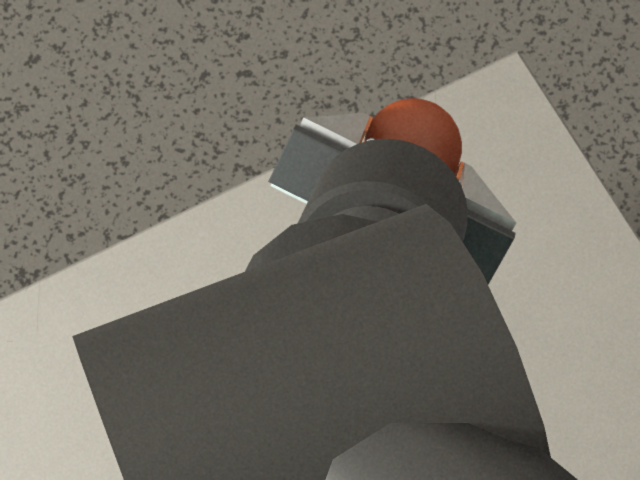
the spot at (443, 476) depth value (cm) ... 42.9
camera range to the spot at (434, 256) (cm) ... 45.9
distance from camera to the spot at (66, 155) (cm) ... 167.6
the spot at (480, 447) distance to camera (cm) ... 43.7
the spot at (9, 45)/the spot at (37, 397) closer to camera ... spot at (37, 397)
